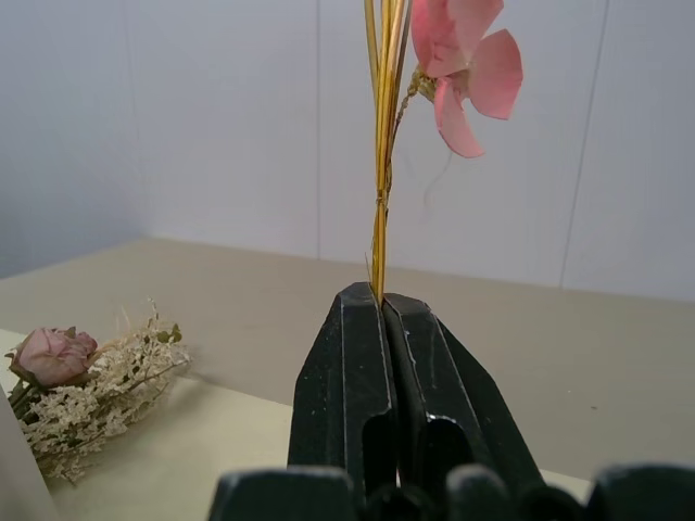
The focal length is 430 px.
- which farther point (321, 107) vs point (377, 330): point (321, 107)
- spatial distance point (321, 107) to point (72, 479): 0.56 meters
- Distance (point (210, 320), point (377, 330)): 0.49 meters
- point (72, 479) depth (from camera): 0.27 meters
